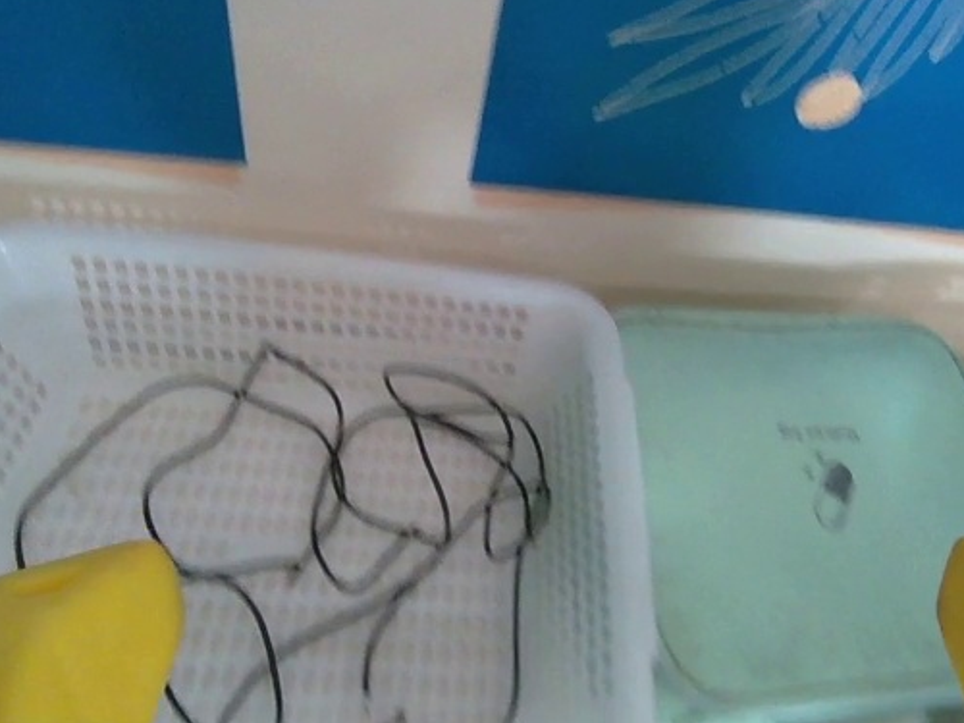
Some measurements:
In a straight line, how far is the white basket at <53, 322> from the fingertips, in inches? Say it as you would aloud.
seventeen inches
